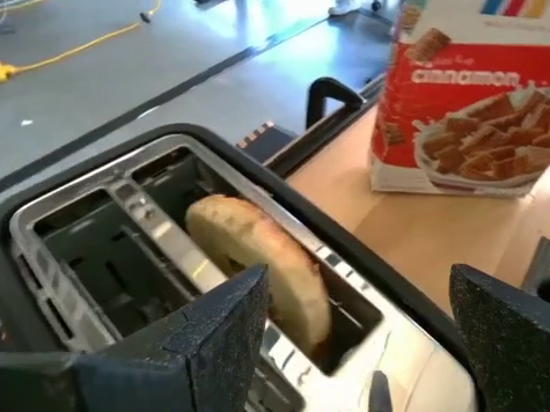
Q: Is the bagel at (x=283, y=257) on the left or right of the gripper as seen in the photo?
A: left
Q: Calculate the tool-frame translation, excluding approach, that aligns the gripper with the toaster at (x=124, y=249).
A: left by 10.7 cm and down by 2.4 cm
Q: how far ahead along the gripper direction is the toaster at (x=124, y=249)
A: about 6.8 cm
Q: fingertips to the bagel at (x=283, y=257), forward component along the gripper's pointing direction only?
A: about 5.2 cm
